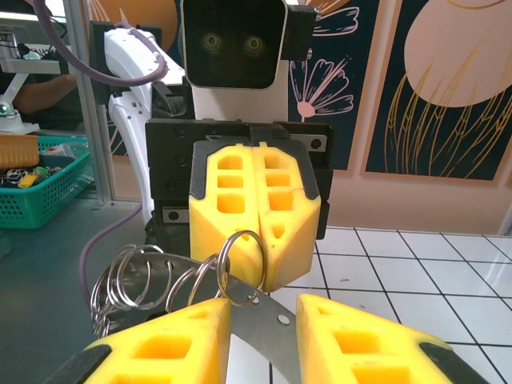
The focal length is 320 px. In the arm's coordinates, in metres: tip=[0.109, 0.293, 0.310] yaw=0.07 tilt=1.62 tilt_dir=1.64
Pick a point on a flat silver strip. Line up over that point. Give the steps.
Flat silver strip: pixel (260, 325)
Going straight down, the gripper lands at: (260, 330)
Gap right in the picture ≈ 0.000 m
Gap up in the picture ≈ 0.002 m
Picture right, in the arm's axes = (cos(yaw), sin(yaw)) = (cos(0.07), sin(0.07)) = (0.998, 0.070)
Picture up, in the arm's axes = (-sin(yaw), cos(yaw)) = (-0.070, 0.998)
Move = gap right * picture right + gap up * picture up = 0.000 * (0.998, 0.070) + 0.002 * (-0.070, 0.998) = (0.000, 0.002) m
Target = tip + move = (0.109, 0.293) + (0.000, 0.002) = (0.109, 0.295) m
Distance to move = sqrt(0.000^2 + 0.002^2) = 0.002 m
Lined up to begin with (within 0.02 m)? 0.002 < 0.02, so yes
